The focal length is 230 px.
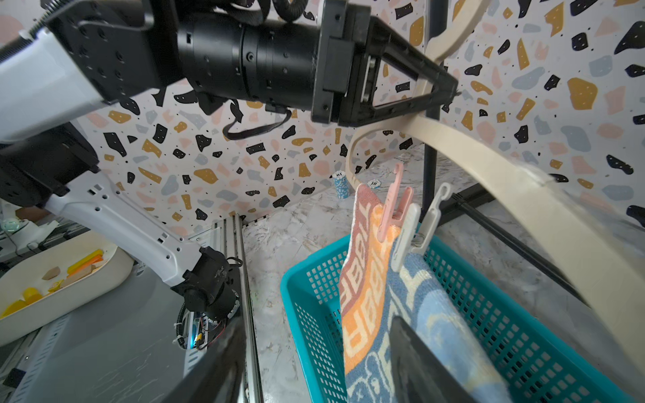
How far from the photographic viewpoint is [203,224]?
72.4cm

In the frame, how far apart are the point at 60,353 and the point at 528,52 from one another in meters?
1.202

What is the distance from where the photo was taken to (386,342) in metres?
0.210

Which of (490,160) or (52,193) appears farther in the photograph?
(52,193)

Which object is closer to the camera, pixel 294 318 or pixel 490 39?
pixel 294 318

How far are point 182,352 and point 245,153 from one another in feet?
1.525

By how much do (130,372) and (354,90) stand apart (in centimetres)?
61.1

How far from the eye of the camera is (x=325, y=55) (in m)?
0.135

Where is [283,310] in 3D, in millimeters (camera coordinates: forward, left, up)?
(457, 70, -208)

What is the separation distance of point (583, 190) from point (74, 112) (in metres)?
0.842

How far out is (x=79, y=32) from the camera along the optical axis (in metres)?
0.158

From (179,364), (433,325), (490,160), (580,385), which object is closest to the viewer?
(490,160)

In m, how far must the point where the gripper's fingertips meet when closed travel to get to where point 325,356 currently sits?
0.304

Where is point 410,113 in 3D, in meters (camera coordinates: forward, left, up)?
(0.176, -0.072, 0.063)

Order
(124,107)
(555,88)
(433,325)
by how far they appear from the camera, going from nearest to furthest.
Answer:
(433,325), (555,88), (124,107)

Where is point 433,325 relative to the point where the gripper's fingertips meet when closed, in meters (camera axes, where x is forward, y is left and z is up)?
(0.049, -0.073, -0.024)

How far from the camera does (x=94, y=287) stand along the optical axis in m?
0.583

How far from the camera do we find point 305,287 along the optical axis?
15.91 inches

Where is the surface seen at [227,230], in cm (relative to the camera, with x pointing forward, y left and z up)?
(69.0, 27.5, -8.7)

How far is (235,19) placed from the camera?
0.531 ft

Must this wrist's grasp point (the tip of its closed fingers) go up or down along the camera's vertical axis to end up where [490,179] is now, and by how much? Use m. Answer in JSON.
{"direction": "up", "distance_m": 0.061}

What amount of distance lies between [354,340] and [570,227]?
0.750 feet

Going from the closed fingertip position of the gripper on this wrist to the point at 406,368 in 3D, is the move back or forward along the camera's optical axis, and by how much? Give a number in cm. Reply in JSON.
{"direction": "back", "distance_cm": 1.7}

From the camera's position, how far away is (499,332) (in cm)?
29.7

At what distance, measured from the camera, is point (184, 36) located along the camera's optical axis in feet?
0.525

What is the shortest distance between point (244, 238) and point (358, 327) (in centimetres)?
46.7

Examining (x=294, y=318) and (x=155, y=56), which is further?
(x=294, y=318)
